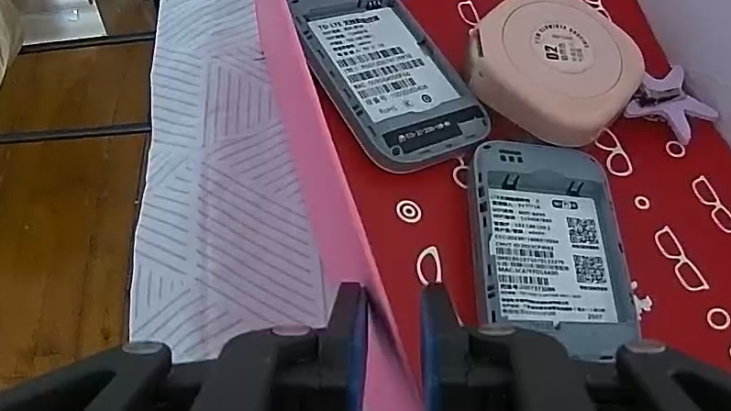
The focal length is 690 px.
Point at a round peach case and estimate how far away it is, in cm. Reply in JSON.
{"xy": [553, 68], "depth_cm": 29.0}
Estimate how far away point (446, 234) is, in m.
0.256
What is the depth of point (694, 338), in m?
0.239
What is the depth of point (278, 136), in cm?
31.1
